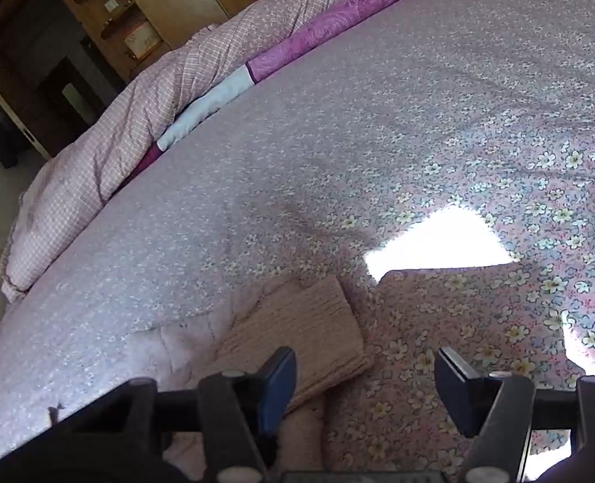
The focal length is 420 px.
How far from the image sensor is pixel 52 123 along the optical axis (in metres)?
2.732

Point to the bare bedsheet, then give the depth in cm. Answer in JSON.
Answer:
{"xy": [586, 130], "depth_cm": 21.5}

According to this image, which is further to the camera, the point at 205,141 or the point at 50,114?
the point at 50,114

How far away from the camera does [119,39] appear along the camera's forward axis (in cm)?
256.4

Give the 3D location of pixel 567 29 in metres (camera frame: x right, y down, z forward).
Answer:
(0.255, -0.215, 0.314)

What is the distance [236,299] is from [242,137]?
379mm

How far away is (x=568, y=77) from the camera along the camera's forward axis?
26.5cm

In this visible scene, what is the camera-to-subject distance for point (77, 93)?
3069mm

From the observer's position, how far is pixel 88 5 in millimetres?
2509

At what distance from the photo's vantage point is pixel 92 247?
738mm

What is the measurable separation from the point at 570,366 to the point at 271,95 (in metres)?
0.685

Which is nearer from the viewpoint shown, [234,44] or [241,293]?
[241,293]

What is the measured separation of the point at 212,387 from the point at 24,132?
2964mm

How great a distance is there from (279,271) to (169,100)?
787 millimetres

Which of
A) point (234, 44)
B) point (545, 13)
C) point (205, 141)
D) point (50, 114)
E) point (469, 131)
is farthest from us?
point (50, 114)

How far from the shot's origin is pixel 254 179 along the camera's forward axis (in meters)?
0.459

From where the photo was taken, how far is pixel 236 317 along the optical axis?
28.6 centimetres

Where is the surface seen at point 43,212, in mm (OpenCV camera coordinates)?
(-650, -77, 933)
